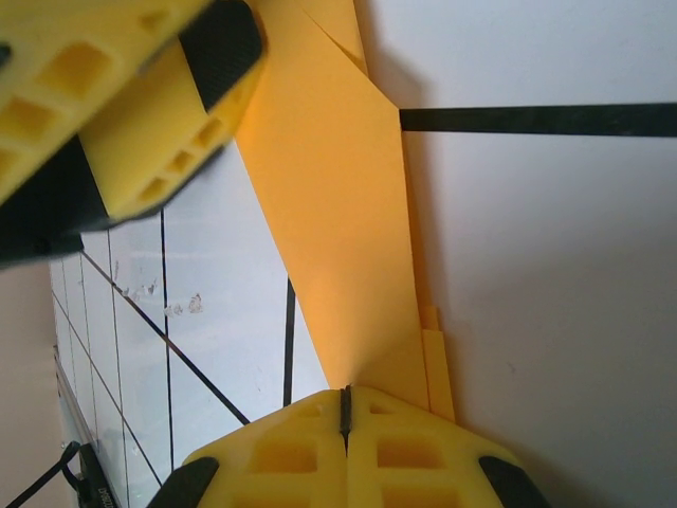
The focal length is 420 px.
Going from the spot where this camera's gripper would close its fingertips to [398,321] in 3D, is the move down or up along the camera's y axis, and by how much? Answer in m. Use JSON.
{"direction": "up", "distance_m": 0.022}

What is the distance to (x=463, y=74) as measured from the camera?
0.224 feet

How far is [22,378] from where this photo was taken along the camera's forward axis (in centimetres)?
56.3

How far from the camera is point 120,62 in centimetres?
6.8

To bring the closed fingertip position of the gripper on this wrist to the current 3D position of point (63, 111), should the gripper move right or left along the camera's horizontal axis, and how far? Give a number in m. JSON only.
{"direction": "left", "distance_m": 0.047}

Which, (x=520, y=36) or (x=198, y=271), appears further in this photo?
(x=198, y=271)

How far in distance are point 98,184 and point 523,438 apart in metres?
0.114

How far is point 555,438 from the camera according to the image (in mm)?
64

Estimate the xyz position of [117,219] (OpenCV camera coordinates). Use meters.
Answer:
(-0.061, -0.011, 0.116)

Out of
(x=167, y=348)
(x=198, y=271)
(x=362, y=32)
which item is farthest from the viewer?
(x=167, y=348)

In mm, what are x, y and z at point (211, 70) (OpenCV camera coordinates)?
(-31, -46, 102)

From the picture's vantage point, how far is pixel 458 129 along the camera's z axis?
70mm

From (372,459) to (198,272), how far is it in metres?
0.117

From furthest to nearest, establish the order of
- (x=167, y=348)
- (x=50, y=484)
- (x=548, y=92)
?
(x=50, y=484) → (x=167, y=348) → (x=548, y=92)

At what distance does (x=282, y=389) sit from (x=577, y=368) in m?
0.085

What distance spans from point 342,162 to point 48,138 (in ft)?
0.174

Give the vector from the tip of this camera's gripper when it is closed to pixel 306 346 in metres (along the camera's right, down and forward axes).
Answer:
(-0.011, -0.011, 0.019)

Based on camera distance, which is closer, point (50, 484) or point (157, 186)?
point (157, 186)

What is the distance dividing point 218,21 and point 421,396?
0.097m

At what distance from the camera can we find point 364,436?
0.226ft

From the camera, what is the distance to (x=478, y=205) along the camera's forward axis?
69mm

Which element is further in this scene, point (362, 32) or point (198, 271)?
point (198, 271)

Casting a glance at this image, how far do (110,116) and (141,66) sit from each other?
0.127ft

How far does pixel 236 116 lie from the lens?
114 millimetres

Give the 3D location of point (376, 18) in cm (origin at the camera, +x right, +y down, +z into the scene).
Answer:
(0.7, -4.7, 8.1)

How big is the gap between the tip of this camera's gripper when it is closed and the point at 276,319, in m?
0.039

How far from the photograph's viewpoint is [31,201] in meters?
0.111
